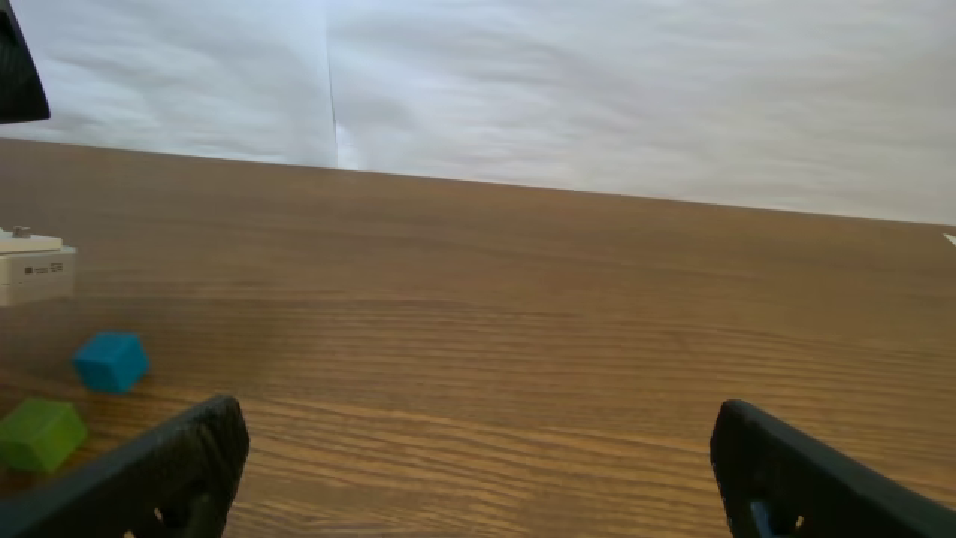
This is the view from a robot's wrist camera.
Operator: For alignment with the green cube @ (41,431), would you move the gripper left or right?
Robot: left
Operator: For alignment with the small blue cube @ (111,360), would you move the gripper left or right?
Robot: left
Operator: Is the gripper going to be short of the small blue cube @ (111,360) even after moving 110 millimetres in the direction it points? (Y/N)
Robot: Y.
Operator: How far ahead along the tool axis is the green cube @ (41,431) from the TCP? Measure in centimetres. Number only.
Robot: 10.8
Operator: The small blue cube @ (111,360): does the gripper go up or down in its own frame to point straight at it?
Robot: down
